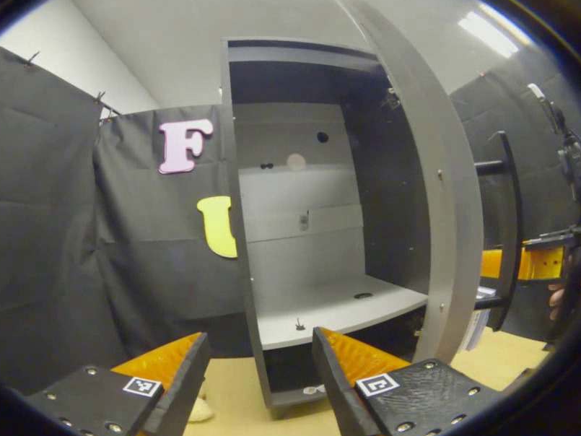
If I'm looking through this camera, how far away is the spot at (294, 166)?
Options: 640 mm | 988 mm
640 mm
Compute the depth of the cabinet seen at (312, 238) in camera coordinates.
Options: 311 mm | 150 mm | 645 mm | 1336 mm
645 mm
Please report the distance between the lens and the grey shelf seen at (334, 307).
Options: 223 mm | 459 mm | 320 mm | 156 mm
459 mm
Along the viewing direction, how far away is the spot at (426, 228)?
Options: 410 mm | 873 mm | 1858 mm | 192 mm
410 mm
